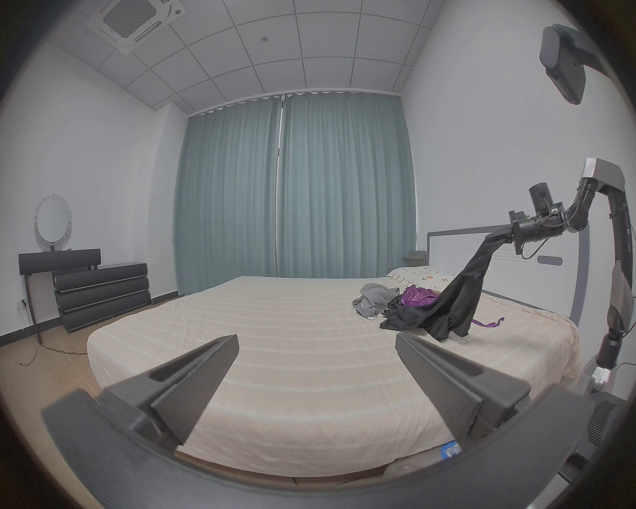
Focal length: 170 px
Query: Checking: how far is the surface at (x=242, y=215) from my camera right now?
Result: That's 196.7 cm.
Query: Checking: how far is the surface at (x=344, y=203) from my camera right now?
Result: That's 191.9 cm.
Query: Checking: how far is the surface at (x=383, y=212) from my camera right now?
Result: That's 191.3 cm.
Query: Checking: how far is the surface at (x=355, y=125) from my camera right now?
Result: That's 185.2 cm.
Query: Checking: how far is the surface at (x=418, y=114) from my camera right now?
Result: That's 148.6 cm.
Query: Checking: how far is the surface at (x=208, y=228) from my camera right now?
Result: That's 200.5 cm.
